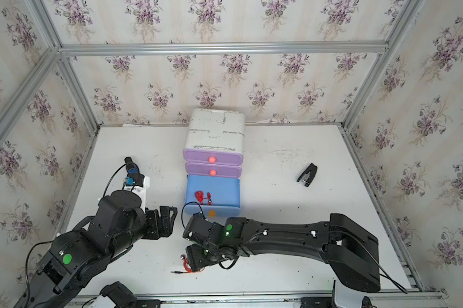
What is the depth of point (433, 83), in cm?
81.5
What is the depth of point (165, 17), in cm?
90.2
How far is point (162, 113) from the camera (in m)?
1.220
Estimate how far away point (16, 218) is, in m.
0.781
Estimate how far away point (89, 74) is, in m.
1.060
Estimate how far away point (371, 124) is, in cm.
111.6
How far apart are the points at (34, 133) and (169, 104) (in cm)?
52.4
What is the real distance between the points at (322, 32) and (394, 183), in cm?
61.6
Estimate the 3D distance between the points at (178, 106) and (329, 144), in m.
0.695
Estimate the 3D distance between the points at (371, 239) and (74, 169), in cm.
106.8
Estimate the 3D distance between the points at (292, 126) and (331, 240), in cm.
83.7
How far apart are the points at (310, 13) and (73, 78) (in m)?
0.909
